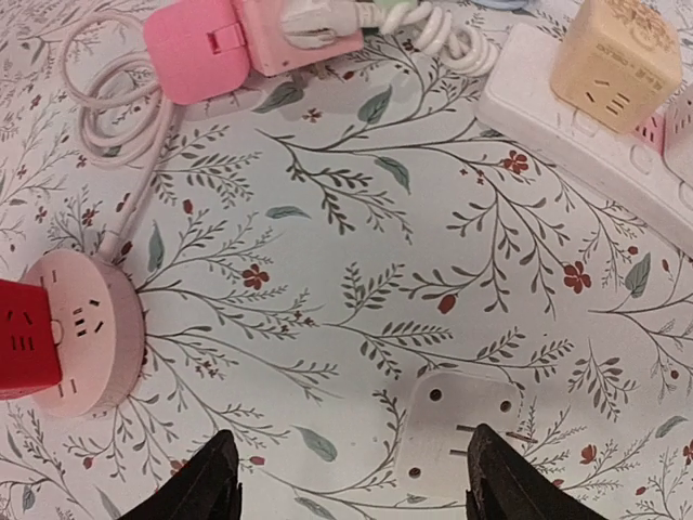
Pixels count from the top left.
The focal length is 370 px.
Consider the beige cube at (612, 60). Is the loose white plug to its right or its left in the image?
Options: left | right
Answer:
left
The gripper won't move. Which way, right or left in this image, does the white power strip have to travel to get in line with it?
Options: left | right
Answer:
left
down or up in the image to bring the gripper closer to the white power strip?
Options: down | up
Answer:
up
In this photo, which way must the loose white plug travel vertically to reach the white power strip: up or down?
Options: up | down
Answer:
up
